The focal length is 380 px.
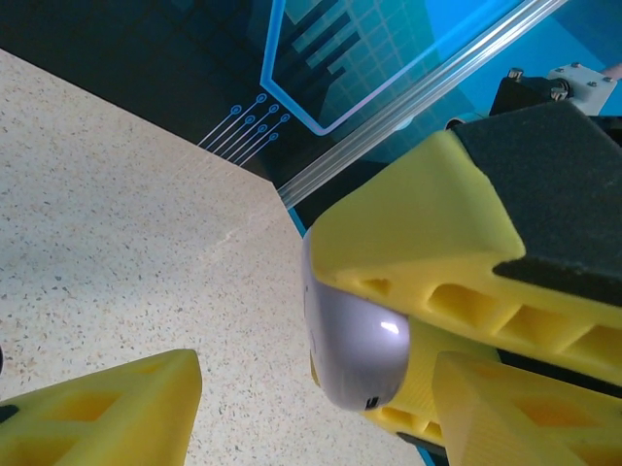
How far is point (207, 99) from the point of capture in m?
0.530

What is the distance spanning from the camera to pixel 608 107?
23.86 inches

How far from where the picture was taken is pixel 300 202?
842 mm

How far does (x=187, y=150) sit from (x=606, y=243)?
56.4cm

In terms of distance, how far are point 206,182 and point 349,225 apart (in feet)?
1.649

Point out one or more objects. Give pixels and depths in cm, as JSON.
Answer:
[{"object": "lavender case", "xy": [355, 340], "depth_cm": 7.8}]

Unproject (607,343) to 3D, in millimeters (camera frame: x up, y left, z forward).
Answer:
(-19, -50, 63)

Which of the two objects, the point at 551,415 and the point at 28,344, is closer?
the point at 551,415

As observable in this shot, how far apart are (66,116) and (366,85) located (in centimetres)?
48.0

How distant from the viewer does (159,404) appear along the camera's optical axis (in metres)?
0.076

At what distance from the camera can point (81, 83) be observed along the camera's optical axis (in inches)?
16.68

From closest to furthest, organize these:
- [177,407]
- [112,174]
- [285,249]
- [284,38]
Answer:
[177,407] < [112,174] < [284,38] < [285,249]

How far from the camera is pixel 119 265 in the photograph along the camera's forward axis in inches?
12.61

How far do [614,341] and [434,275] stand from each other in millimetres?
32

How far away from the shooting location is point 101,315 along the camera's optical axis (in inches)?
10.95

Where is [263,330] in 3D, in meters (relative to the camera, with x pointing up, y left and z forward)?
(-0.116, 0.055, 0.446)

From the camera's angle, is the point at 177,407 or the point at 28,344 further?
the point at 28,344

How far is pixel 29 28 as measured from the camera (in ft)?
1.168
